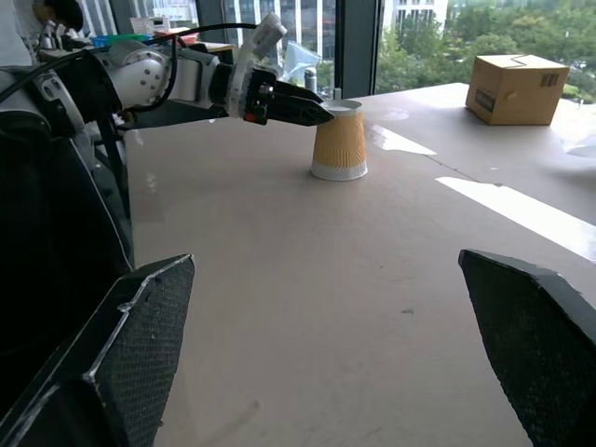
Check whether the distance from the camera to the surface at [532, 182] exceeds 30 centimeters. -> Yes.
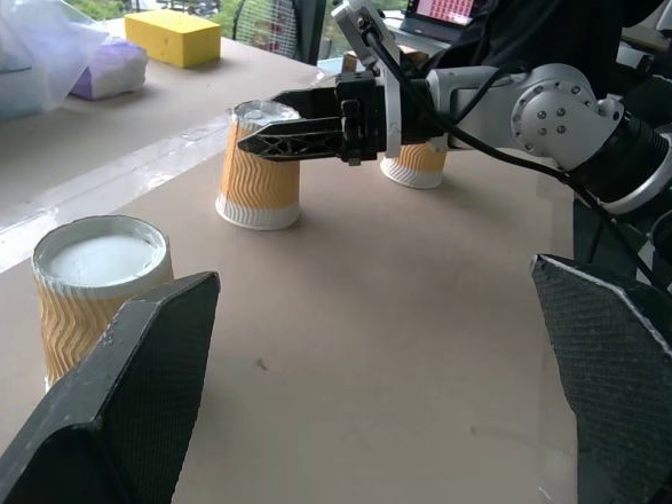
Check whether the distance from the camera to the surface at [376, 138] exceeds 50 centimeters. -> No.
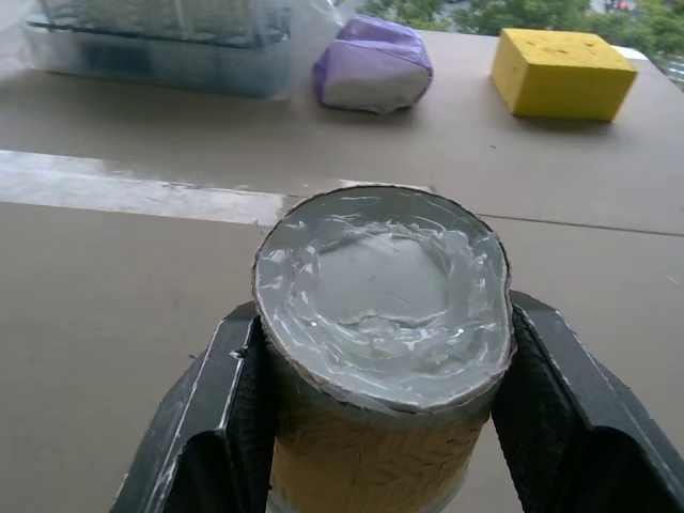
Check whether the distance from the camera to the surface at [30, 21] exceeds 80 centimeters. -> No.
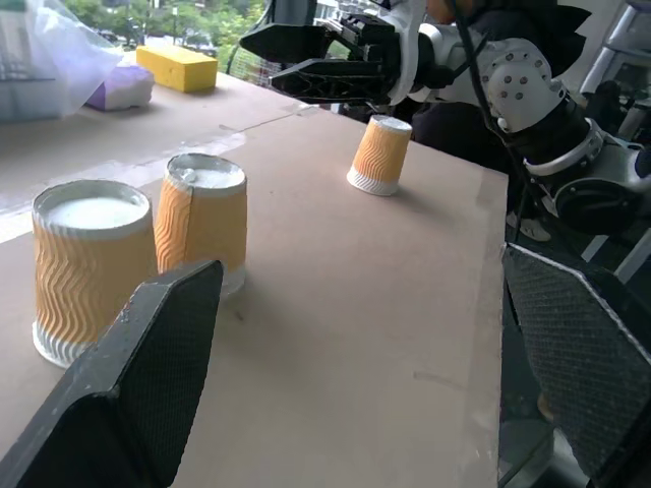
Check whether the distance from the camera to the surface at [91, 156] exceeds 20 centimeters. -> Yes.
